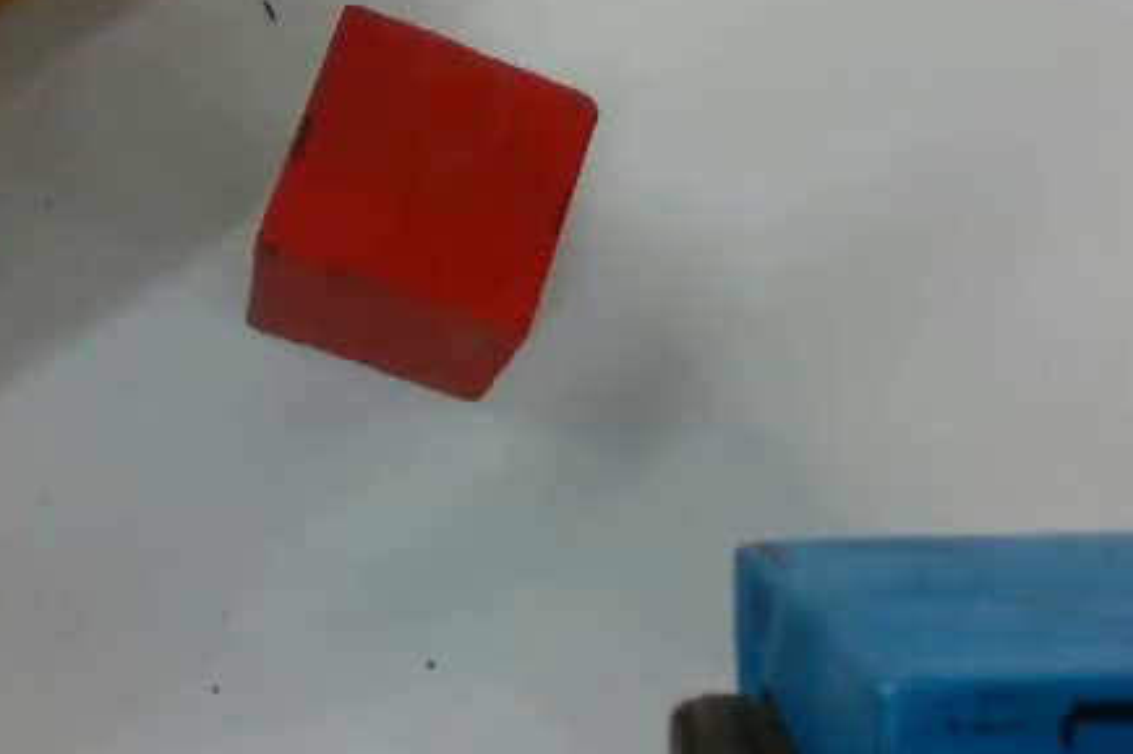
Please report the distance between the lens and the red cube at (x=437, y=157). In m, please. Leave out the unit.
0.280

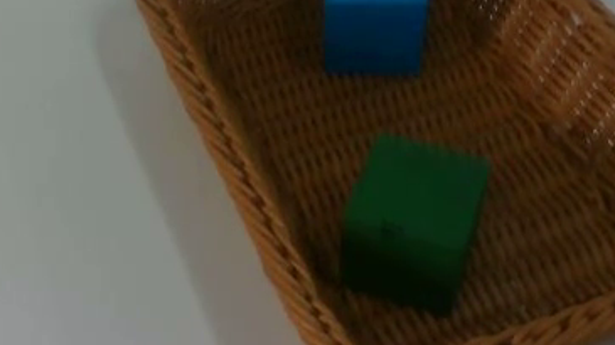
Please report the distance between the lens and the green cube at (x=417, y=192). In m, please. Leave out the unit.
0.413

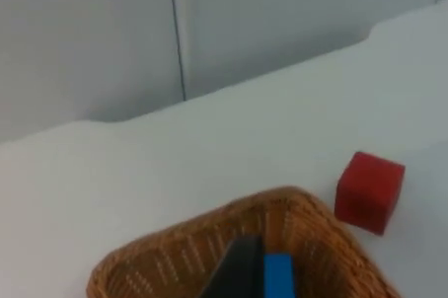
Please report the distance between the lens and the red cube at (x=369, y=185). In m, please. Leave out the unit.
0.537

